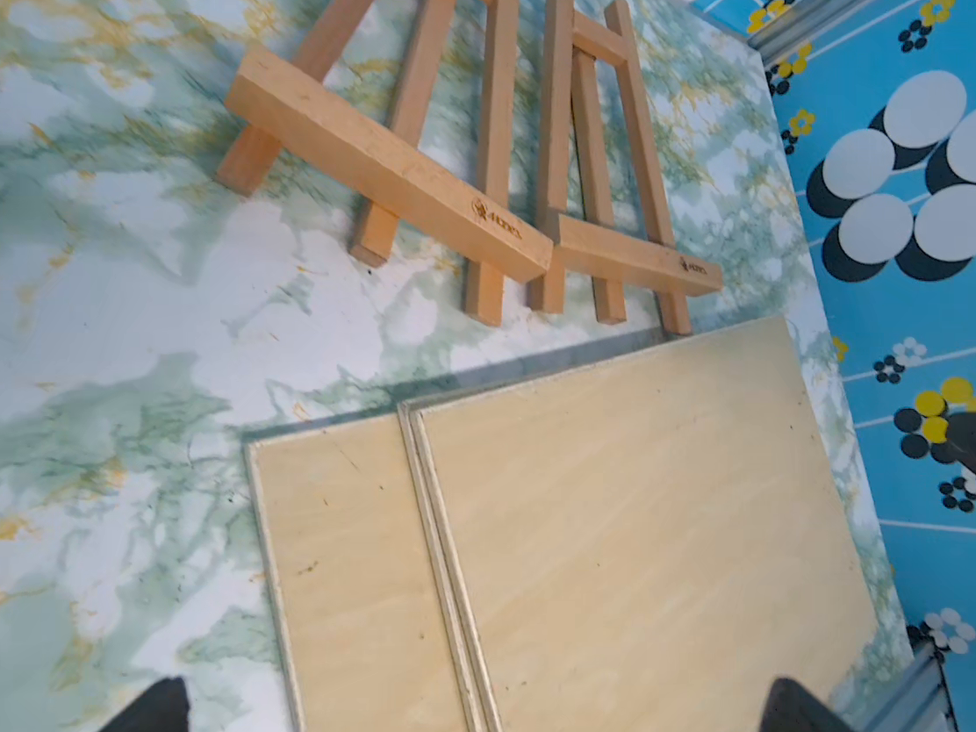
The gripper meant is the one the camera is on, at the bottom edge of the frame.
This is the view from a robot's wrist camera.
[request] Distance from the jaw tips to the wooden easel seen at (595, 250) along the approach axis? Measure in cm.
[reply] ~33.3 cm
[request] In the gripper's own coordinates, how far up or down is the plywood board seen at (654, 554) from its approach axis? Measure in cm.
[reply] Down 20.6 cm
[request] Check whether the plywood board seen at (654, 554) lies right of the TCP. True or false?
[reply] True
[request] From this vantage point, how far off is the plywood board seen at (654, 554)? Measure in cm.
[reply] ~42.0 cm
